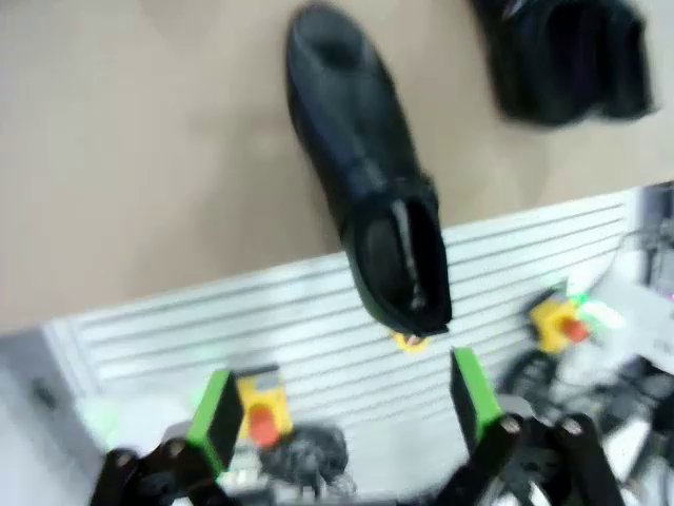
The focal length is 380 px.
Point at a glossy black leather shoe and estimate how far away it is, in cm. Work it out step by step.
Location: (348, 116)
Edge pixels: (323, 188), (414, 153)
Size in pixels = sqrt((414 - 323)^2 + (188 - 153)^2) = 97 px
Real size: about 6.8 cm
Depth = focal length * real size / size in pixels = 380 * 6.8 / 97 = 26.6 cm
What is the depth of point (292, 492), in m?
0.567
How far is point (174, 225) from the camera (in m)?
0.292
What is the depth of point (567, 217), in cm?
57.1
